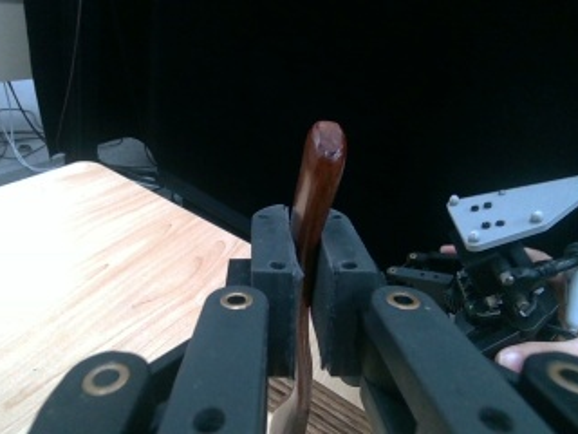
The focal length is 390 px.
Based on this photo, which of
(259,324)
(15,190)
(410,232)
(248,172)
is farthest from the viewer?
(248,172)

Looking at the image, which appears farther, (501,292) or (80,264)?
(80,264)

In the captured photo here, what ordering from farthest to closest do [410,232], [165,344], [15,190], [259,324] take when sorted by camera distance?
[410,232]
[15,190]
[165,344]
[259,324]

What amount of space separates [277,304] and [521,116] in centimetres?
95.6

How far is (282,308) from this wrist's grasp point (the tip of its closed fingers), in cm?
3.6

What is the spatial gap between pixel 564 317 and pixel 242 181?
3.738ft

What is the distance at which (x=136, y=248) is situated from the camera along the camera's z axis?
1.319ft

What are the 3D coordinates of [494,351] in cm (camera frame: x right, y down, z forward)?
(11.3, 7.5, 22.6)

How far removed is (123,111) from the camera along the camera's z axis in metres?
1.433

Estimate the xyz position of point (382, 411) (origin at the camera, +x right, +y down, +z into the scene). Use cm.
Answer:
(1.6, 3.5, 7.1)

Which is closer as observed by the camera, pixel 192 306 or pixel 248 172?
pixel 192 306

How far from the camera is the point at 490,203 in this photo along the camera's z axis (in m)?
0.243

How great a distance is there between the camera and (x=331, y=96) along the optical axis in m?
1.056

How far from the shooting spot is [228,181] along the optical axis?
1343 mm

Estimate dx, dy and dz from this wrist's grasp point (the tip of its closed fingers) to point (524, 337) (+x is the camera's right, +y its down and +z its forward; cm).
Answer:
(12.9, 5.9, 11.3)

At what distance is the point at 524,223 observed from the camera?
0.224 metres

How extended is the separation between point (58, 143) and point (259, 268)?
1488 mm

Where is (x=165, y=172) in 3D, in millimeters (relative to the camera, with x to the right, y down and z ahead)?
(-486, -173, 1498)

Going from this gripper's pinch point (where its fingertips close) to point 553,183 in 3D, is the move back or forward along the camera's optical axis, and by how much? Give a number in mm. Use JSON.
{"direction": "forward", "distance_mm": 118}

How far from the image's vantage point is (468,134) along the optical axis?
925mm

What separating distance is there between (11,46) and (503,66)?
1.499 metres

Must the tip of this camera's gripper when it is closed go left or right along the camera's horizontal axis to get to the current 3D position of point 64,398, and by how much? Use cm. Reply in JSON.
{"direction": "left", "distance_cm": 3.0}

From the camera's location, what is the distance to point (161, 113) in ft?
4.610

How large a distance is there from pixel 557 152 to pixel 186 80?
1.051 metres

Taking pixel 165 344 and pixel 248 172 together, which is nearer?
pixel 165 344

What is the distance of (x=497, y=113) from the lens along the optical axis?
34.86 inches

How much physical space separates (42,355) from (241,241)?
0.775 ft
